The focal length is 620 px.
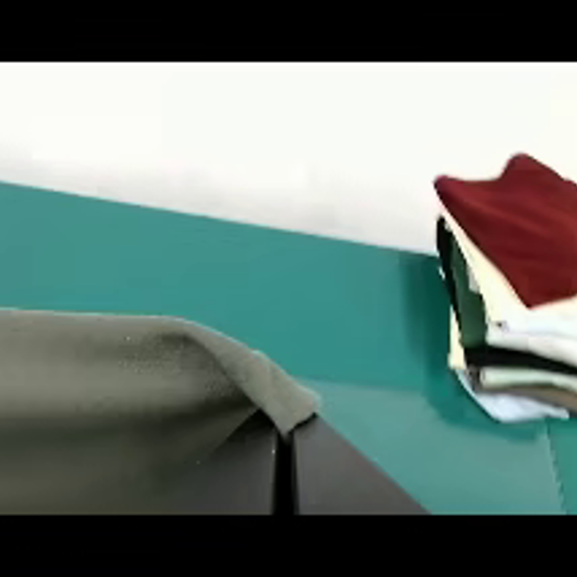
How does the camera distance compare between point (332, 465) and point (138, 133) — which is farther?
point (138, 133)

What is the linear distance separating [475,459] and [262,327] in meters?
0.337

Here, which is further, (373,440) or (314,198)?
(314,198)

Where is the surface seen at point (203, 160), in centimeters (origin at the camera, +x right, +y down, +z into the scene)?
(-13.9, -20.9, 101.6)

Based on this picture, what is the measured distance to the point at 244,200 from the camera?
41.87 inches

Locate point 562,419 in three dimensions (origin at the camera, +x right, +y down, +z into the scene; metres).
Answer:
(0.372, 0.179, 0.860)

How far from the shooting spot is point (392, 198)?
112.8 cm

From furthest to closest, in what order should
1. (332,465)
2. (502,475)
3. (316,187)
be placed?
1. (316,187)
2. (502,475)
3. (332,465)

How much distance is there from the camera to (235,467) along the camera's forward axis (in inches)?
4.72

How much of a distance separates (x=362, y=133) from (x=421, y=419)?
19.61 inches

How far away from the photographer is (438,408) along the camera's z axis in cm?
84.5

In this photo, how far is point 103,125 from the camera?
954 millimetres

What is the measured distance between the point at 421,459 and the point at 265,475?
71.3 centimetres

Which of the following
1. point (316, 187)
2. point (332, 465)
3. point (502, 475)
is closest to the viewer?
point (332, 465)

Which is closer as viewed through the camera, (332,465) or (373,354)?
(332,465)

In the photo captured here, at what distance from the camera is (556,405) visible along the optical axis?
868mm

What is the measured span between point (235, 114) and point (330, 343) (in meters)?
0.398

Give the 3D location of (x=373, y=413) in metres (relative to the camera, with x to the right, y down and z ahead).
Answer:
(0.113, 0.168, 0.825)

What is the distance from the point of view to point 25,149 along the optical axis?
93.8 centimetres

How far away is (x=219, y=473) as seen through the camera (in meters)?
0.115

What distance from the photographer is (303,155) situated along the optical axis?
1055 millimetres

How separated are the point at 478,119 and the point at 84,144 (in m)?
0.660

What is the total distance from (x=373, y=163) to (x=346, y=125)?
8.4 centimetres
